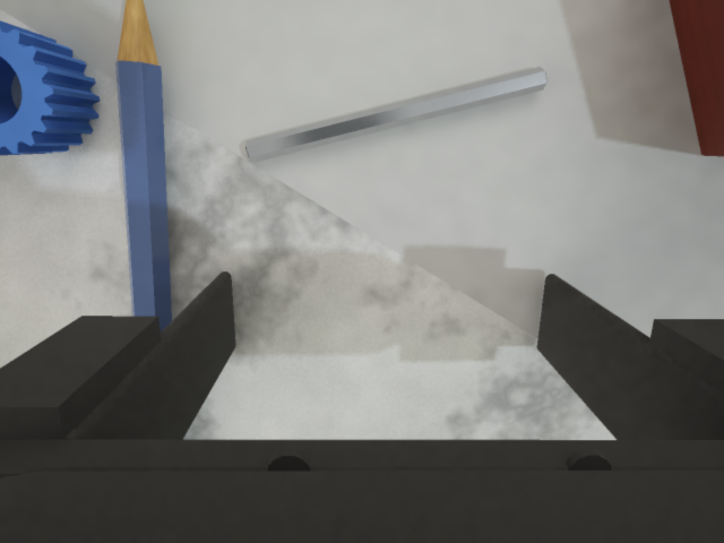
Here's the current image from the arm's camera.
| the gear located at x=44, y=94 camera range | 10 cm |
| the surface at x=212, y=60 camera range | 12 cm |
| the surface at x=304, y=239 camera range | 13 cm |
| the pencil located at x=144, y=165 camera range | 11 cm |
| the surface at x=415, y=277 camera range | 13 cm |
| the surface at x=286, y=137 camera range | 12 cm |
